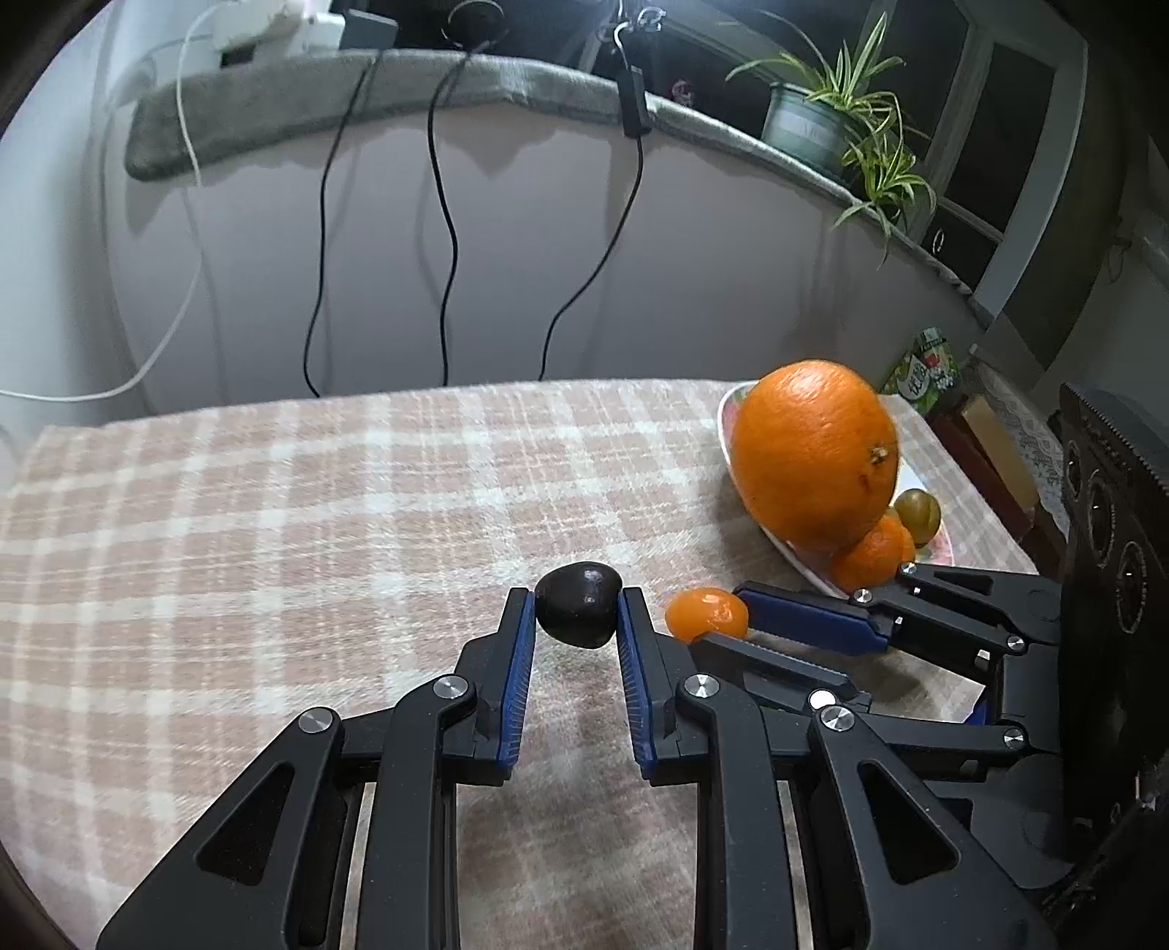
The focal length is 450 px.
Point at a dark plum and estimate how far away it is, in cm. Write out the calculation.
Position in the image: (578, 603)
Edges: (571, 645), (581, 562)
Size in the image = sqrt((581 - 571)^2 + (645 - 562)^2) = 84 px
Actual size ≈ 2.3 cm
Distance = focal length * actual size / size in the image = 450 * 2.3 / 84 = 12.3 cm
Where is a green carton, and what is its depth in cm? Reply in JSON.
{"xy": [925, 373], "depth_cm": 66.2}
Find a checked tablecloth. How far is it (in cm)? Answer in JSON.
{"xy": [293, 527], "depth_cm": 15.4}
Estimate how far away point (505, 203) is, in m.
0.321
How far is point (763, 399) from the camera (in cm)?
15.0
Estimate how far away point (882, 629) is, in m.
0.117
